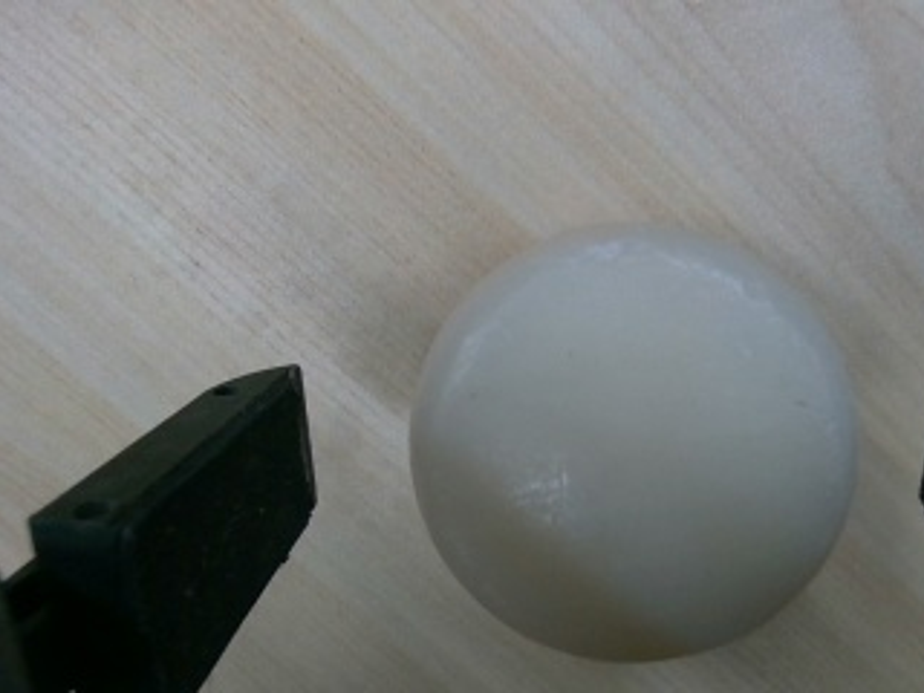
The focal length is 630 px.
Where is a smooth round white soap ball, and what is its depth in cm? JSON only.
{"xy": [633, 411], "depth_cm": 8.9}
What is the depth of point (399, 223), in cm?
12.1
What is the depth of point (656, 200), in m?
0.119
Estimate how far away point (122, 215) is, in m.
0.122
